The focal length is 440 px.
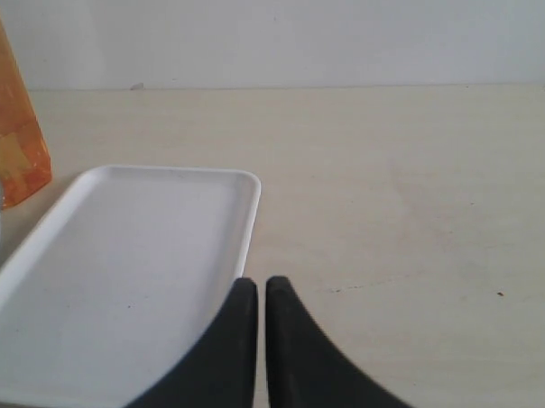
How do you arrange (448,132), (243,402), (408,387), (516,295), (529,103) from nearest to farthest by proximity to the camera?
(243,402)
(408,387)
(516,295)
(448,132)
(529,103)

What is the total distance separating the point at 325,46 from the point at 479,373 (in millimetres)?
482

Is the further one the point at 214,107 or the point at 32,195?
the point at 214,107

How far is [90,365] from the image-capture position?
310 millimetres

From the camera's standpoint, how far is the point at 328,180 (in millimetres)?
479

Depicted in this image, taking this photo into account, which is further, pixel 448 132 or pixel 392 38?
pixel 392 38

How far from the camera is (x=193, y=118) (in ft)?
1.99

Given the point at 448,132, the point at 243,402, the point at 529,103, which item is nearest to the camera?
the point at 243,402

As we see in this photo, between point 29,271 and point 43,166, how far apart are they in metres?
0.14

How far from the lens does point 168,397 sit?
0.07m

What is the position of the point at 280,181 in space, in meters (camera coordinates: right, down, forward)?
(0.008, -0.024, 0.479)

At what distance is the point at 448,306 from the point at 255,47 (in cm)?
45.6

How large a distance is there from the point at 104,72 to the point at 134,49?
0.07m

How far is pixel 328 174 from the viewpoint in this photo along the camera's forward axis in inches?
19.22

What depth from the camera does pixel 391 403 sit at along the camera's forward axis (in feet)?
0.21

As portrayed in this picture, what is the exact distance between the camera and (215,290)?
36.1 centimetres

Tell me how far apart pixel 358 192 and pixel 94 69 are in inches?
18.13

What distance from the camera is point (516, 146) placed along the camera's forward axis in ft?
1.73

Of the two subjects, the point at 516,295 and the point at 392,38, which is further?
the point at 392,38

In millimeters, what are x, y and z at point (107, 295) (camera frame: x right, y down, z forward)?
(-132, 74, 359)

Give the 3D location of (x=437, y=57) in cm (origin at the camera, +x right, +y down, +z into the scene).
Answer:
(23.7, -21.2, 64.3)

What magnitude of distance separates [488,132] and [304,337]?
1.801 feet

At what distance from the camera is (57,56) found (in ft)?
2.17
